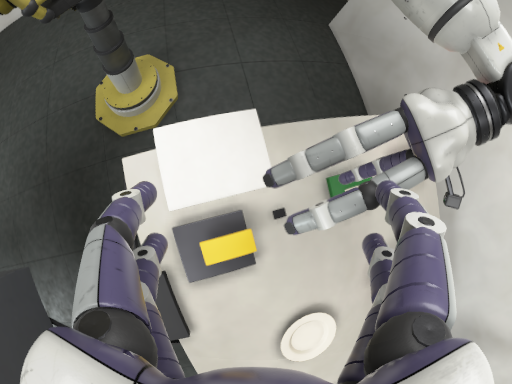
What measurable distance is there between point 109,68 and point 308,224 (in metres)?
1.103

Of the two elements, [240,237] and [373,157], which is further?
[373,157]

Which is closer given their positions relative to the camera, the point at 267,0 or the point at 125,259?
the point at 125,259

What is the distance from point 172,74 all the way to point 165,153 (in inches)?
40.26

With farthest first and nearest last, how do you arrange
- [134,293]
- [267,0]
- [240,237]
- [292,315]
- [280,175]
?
[267,0], [292,315], [240,237], [280,175], [134,293]

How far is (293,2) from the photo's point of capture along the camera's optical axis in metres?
1.491

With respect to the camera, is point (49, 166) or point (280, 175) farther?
point (49, 166)

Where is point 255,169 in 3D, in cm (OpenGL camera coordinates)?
(-0.1, 5.4, -50.7)

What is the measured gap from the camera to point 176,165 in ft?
1.517

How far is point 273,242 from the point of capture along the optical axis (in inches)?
20.16

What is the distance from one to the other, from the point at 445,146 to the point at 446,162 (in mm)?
18

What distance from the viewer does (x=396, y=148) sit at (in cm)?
64.2

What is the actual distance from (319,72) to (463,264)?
181.4 cm

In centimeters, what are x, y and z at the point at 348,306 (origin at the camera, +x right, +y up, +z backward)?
(29.0, -35.9, -56.2)

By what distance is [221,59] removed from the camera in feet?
4.233

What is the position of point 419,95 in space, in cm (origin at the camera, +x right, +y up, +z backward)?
(17.9, 10.6, -16.9)

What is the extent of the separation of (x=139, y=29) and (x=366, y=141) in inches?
72.44

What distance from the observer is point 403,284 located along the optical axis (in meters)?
0.060

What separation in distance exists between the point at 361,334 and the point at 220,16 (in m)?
1.960

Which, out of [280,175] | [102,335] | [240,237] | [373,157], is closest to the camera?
[102,335]

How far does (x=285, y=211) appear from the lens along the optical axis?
516mm

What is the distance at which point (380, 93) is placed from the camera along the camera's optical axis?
4.486 feet

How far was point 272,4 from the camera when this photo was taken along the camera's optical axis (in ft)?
4.691
